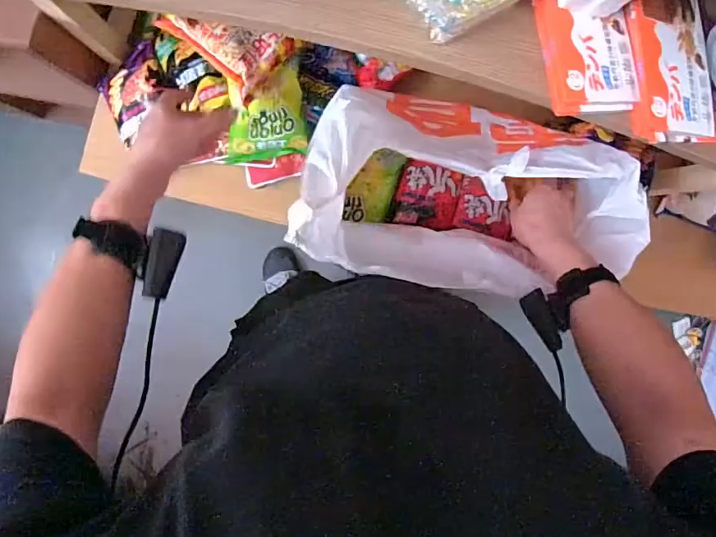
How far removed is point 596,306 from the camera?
47.2 centimetres

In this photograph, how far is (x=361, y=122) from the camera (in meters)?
0.503

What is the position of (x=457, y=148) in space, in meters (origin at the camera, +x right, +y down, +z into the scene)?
(0.114, -0.138, 0.563)

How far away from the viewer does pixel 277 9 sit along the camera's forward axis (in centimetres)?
45.1

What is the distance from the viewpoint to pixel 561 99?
459 mm

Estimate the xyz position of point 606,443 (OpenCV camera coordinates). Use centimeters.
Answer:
(28.2, 21.0, 50.9)

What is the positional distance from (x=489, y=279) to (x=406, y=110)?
228mm

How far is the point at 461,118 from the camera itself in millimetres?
606

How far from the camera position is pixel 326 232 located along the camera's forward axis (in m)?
0.544

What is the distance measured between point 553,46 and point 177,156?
408 millimetres

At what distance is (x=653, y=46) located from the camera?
17.00 inches

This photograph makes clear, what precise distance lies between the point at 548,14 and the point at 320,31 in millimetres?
241

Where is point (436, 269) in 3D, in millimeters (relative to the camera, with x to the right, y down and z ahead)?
(89, 1, 567)

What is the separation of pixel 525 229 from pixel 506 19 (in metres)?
0.245

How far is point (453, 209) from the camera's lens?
28.18 inches

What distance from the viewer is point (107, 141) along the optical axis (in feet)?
2.413
